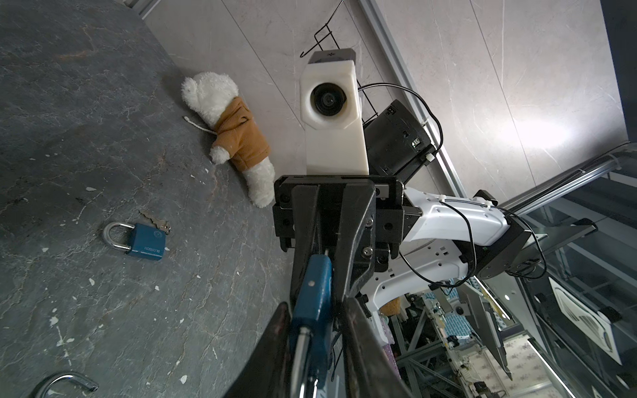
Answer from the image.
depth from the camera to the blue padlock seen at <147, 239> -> 26.9 cm
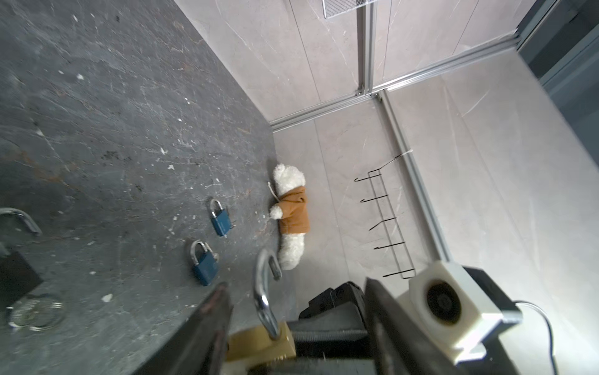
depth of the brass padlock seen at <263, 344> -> 9.2 cm
